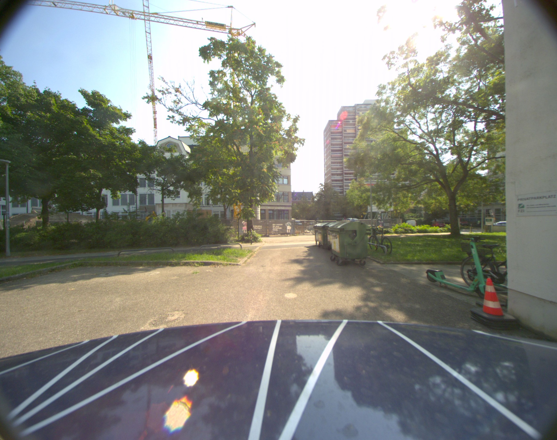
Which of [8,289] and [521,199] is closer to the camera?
[521,199]

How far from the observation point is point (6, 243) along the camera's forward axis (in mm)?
9198

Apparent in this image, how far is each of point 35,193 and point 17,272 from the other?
8206 mm

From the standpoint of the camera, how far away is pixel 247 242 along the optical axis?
14.2 m

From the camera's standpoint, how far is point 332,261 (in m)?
7.12

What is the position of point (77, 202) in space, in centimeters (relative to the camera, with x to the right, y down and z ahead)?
(-1139, -111, 1101)

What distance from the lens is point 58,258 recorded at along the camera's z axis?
9.49 metres

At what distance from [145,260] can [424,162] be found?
59.3 ft

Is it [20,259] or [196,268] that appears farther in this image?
[20,259]

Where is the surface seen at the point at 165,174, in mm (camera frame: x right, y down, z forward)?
(-7667, -3177, 13154)

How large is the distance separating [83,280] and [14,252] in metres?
9.61

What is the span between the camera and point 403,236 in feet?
57.2

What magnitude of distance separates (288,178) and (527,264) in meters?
44.7

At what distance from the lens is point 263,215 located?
45.7 m

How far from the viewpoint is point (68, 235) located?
35.8 ft

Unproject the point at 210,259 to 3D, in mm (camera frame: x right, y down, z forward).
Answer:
(-2593, 1422, 7386)

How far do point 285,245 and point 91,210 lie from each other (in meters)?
11.8

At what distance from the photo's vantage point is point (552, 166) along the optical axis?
2250 millimetres

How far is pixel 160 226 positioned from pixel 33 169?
8.66 m

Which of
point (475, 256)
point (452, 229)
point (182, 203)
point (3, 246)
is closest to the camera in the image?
point (475, 256)

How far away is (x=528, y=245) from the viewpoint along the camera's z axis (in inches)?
97.7

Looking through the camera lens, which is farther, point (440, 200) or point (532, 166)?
point (440, 200)

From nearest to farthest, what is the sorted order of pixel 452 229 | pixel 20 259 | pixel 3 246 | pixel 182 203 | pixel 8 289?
pixel 8 289, pixel 20 259, pixel 3 246, pixel 452 229, pixel 182 203
